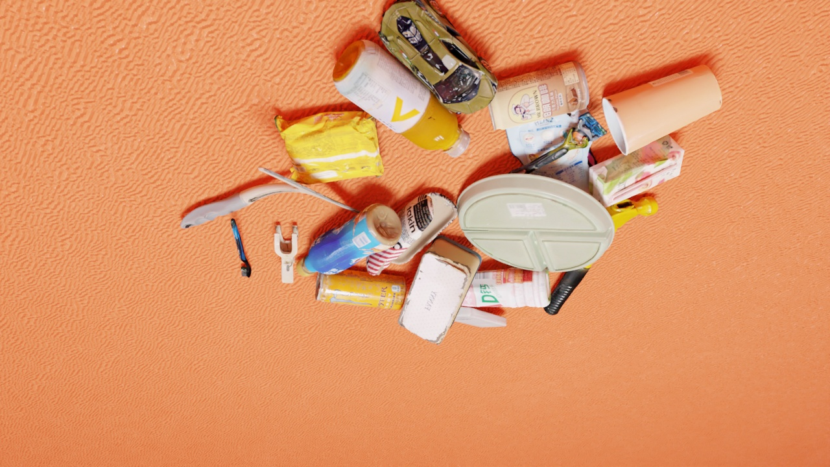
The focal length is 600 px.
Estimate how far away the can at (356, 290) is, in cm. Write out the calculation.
Edge pixels: (316, 284), (405, 294)
Actual span parallel to the image plane ≈ 15.0 cm
Span in pixels = sqrt((405 - 316)^2 + (294 - 284)^2) = 90 px
Distance = focal length * actual span / span in pixels = 600 * 15.0 / 90 = 100.0 cm
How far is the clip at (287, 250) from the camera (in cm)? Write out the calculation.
Edge pixels: (293, 223), (291, 283)
Actual span parallel to the image plane ≈ 9.3 cm
Span in pixels = sqrt((293 - 291)^2 + (283 - 223)^2) = 60 px
Distance = focal length * actual span / span in pixels = 600 * 9.3 / 60 = 93.0 cm
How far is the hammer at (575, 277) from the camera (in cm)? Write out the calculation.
Edge pixels: (654, 197), (544, 308)
Actual span parallel to the image plane ≈ 26.1 cm
Span in pixels = sqrt((654 - 544)^2 + (308 - 197)^2) = 156 px
Distance = focal length * actual span / span in pixels = 600 * 26.1 / 156 = 100.4 cm
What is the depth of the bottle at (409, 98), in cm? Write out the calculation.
Edge pixels: (340, 55), (464, 151)
Actual span parallel to the image plane ≈ 18.7 cm
Span in pixels = sqrt((464 - 340)^2 + (151 - 55)^2) = 157 px
Distance = focal length * actual span / span in pixels = 600 * 18.7 / 157 = 71.5 cm
